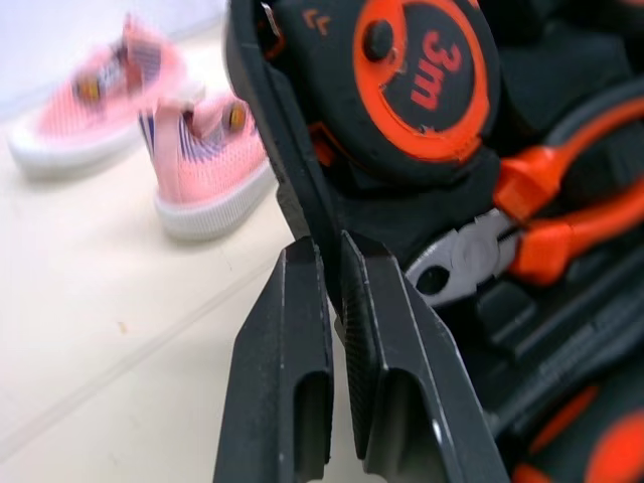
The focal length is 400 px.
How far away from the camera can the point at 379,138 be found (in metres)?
0.098

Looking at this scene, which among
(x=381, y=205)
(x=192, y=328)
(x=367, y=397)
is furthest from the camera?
(x=192, y=328)

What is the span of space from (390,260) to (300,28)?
55 millimetres

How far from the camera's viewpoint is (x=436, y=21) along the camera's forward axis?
0.099 meters

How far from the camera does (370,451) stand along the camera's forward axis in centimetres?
6.6

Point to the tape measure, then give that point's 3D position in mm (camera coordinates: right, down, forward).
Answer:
[423, 87], at (26, -39, 101)

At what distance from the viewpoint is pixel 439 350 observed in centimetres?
6.2

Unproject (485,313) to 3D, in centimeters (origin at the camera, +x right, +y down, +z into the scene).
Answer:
(5.2, 2.3, 12.6)

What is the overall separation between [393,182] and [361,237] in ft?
0.088

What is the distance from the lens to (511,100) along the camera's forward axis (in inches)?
4.73

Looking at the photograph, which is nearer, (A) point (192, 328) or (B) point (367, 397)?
(B) point (367, 397)

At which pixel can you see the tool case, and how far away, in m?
(263, 131), 0.096 m

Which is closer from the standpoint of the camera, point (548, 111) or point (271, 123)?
point (271, 123)

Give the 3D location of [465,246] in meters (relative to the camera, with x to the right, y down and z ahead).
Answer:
(0.043, 0.001, 0.120)

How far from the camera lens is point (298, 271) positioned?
2.94 inches

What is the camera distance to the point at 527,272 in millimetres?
128

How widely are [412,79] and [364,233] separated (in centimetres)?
4.1

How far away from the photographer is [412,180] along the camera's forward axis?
0.107 m
